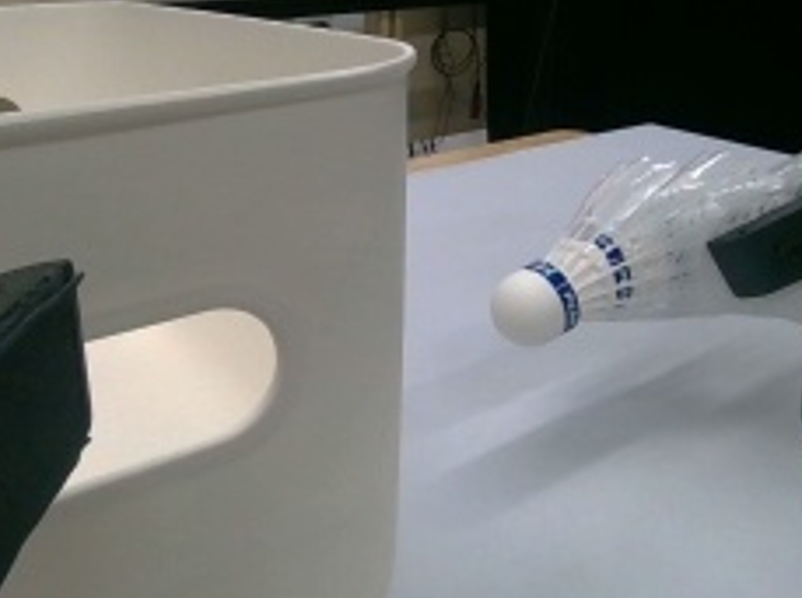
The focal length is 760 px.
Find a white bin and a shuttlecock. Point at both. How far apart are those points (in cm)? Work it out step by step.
White bin: at (194, 169), depth ≈ 12.1 cm
Shuttlecock: at (625, 267), depth ≈ 25.8 cm
Difference across the image ≈ 11.8 cm
Depth difference = 25.8 − 12.1 = 13.7 cm
Total distance = √(difference across the image² + depth difference²) = √(11.8² + 13.7²) = 18.1 cm
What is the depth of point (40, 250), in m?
0.111
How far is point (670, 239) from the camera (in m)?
0.259
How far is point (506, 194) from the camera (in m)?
0.542
